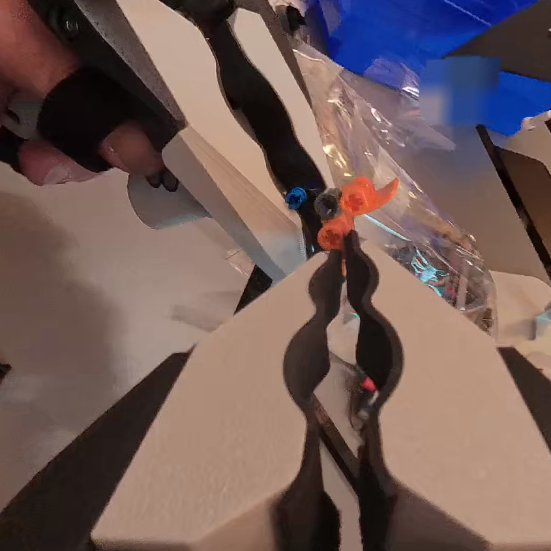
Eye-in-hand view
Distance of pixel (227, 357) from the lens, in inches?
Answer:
Around 3.7 in.
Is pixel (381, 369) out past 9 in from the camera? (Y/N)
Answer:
N.
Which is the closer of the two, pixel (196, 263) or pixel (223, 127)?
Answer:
Pixel (223, 127).
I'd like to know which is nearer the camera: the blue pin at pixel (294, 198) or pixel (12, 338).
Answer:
The blue pin at pixel (294, 198).
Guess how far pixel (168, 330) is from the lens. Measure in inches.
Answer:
Around 11.2 in.
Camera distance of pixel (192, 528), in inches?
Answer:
Around 2.6 in.
